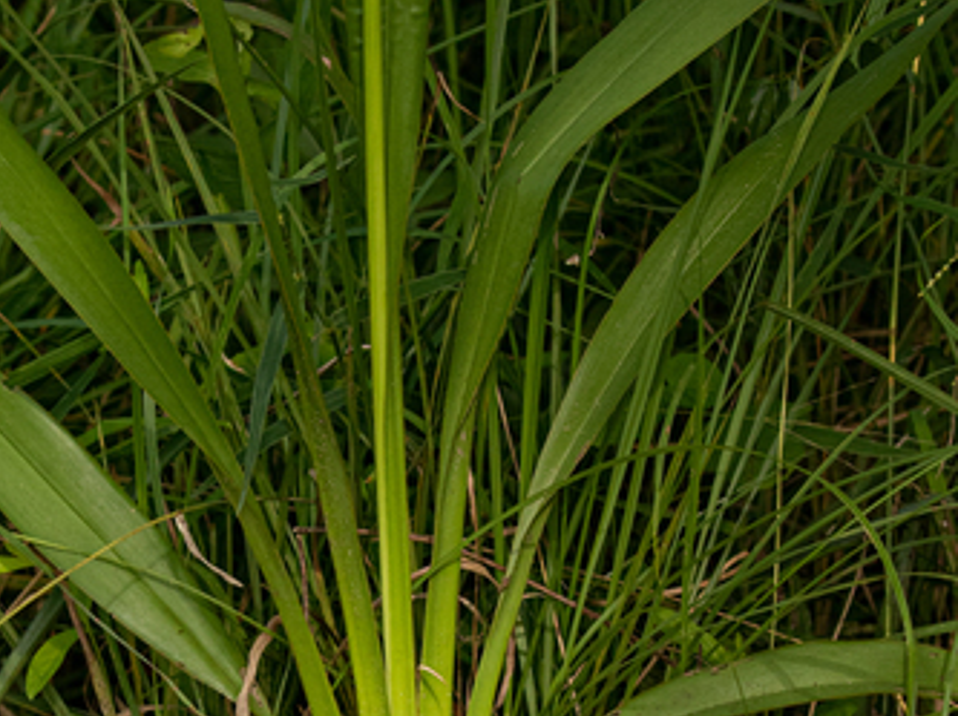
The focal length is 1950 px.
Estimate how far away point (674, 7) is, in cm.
56.6
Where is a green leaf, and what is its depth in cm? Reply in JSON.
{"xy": [61, 498], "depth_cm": 59.6}
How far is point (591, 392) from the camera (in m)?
0.588
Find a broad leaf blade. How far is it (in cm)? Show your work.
Position in the image: (700, 257)
Edges: (516, 539), (947, 10)
Size in pixels = √((947 - 516)² + (539 - 10)²) = 682 px
Physical size ≈ 20.5 cm
Distance = focal length · physical size / size in pixels = 1950 · 20.5 / 682 = 58.6 cm
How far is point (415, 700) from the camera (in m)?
0.581
